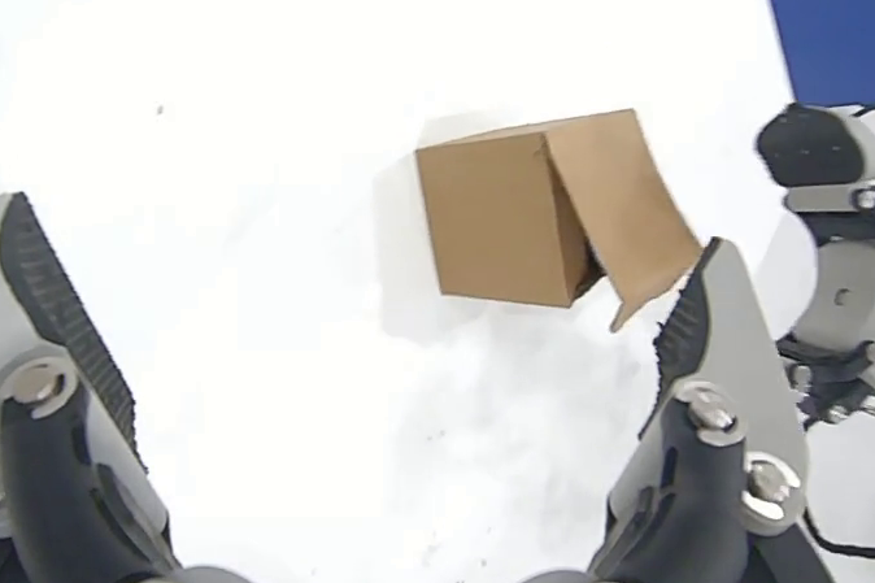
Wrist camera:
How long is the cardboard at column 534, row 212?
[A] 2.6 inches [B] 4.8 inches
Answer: B
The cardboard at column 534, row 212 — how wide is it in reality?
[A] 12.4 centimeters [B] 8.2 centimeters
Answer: B
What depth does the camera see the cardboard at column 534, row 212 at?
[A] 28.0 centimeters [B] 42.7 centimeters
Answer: A
